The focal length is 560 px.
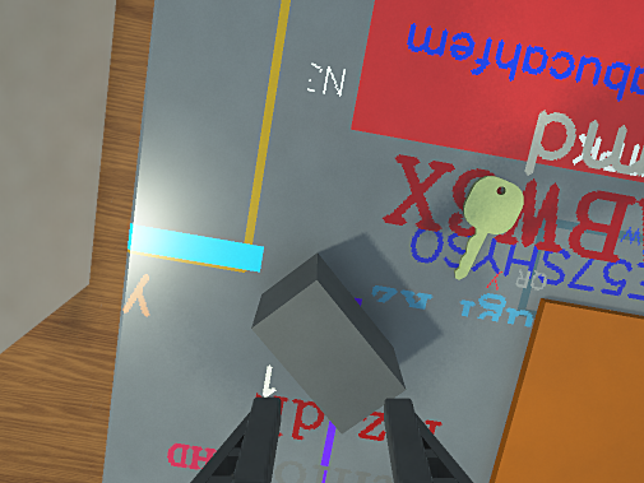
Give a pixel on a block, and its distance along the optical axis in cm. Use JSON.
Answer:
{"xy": [328, 344], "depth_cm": 22.6}

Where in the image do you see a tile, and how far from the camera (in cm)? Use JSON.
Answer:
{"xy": [616, 417], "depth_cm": 27.4}

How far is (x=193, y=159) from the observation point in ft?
0.816

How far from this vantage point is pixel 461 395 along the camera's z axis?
27.7 cm

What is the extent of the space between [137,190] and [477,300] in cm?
16.6

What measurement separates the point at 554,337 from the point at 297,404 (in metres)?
0.127

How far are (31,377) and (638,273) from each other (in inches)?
40.44

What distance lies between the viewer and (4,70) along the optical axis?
594 millimetres

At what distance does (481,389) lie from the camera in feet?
0.907

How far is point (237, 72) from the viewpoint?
240 mm

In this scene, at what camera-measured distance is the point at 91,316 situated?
0.982 m

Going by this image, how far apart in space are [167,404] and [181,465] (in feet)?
0.113

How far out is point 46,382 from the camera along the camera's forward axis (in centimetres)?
101.2

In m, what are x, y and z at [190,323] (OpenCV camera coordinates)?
(-0.062, 0.039, 0.268)

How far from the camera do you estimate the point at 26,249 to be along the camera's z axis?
2.354 ft

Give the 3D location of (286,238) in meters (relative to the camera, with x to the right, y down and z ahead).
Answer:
(-0.016, -0.001, 0.258)
